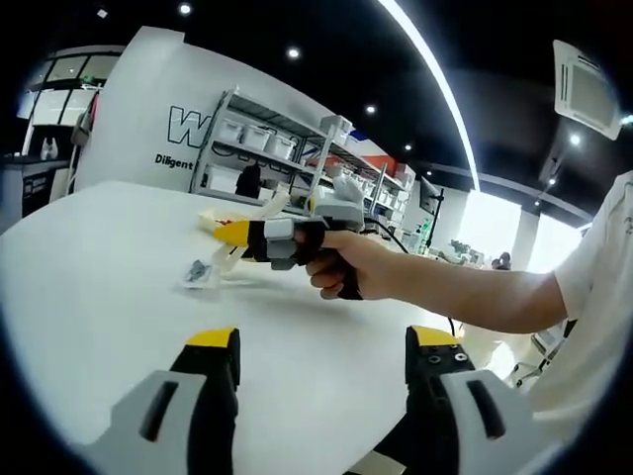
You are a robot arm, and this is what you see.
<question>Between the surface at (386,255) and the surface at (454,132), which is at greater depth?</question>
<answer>the surface at (454,132)</answer>
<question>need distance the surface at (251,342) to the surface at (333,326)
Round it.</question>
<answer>10 cm</answer>
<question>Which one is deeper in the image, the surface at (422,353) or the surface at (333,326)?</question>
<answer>the surface at (333,326)</answer>
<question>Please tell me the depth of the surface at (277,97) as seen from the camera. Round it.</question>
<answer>256 cm</answer>
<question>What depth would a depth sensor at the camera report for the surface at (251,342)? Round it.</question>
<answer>16 cm</answer>
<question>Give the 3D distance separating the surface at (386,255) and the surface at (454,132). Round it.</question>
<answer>401 cm</answer>
